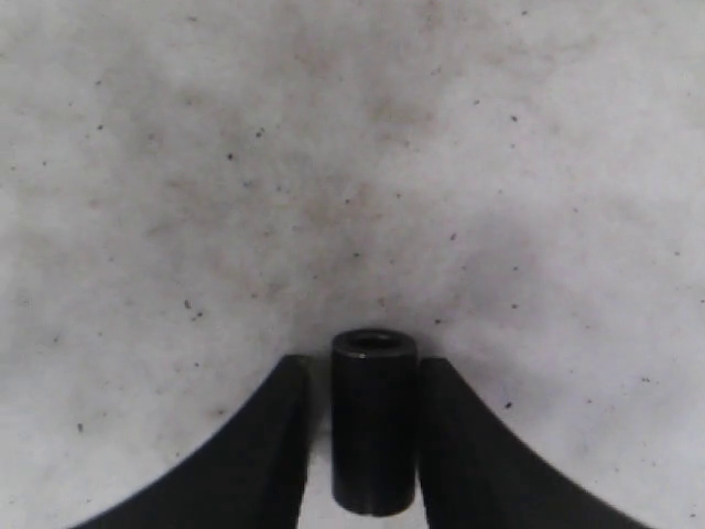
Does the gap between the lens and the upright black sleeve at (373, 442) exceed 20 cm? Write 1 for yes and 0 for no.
0
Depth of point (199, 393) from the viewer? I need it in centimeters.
About 11.9 cm
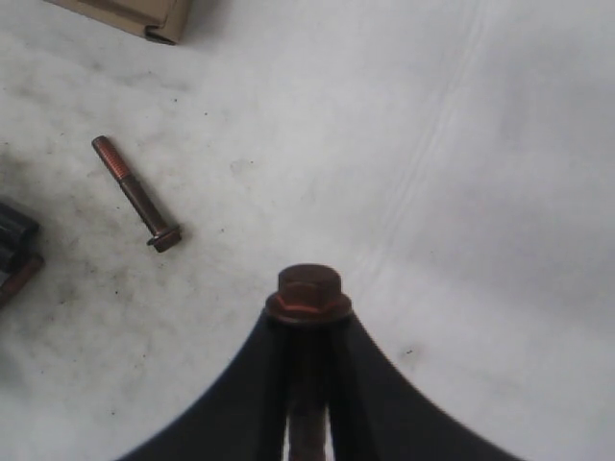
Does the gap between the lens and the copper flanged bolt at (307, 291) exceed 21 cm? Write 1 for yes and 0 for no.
0
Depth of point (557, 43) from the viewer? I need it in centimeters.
About 25.2 cm
